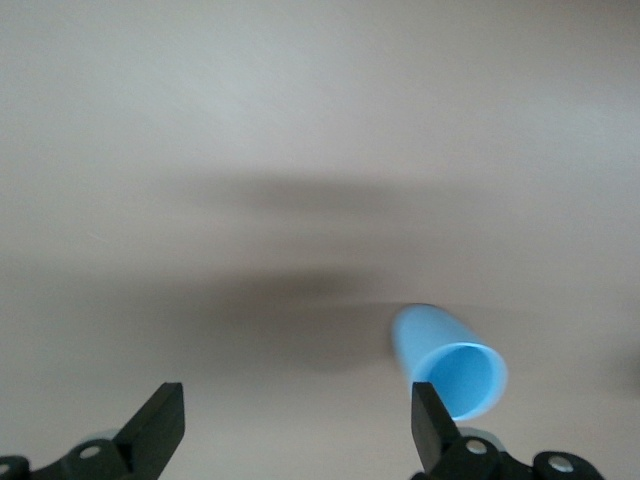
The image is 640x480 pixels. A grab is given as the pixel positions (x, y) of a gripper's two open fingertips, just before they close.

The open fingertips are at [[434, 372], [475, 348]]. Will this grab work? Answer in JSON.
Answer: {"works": false, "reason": "finger_hits_object"}

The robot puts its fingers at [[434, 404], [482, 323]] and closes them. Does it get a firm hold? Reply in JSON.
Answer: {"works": true}

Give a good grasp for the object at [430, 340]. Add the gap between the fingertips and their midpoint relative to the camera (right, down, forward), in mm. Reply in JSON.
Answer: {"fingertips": [[414, 385], [495, 334]], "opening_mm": 83, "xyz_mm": [116, 102, 340]}

